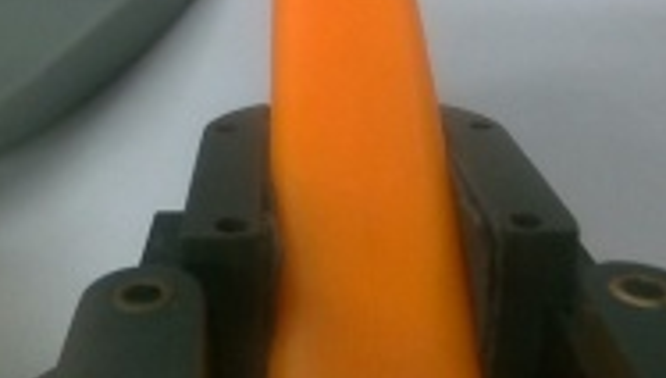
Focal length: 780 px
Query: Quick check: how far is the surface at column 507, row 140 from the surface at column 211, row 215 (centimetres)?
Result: Looks like 3.9 cm.
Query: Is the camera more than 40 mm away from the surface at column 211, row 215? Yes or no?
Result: yes
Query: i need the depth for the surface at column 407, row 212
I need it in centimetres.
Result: It's 8.6 cm away.
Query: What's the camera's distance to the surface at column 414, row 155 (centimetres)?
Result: That's 8.9 cm.
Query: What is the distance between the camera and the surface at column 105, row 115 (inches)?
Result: The depth is 10.5 in.
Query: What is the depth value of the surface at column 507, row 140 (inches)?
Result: It's 3.8 in away.
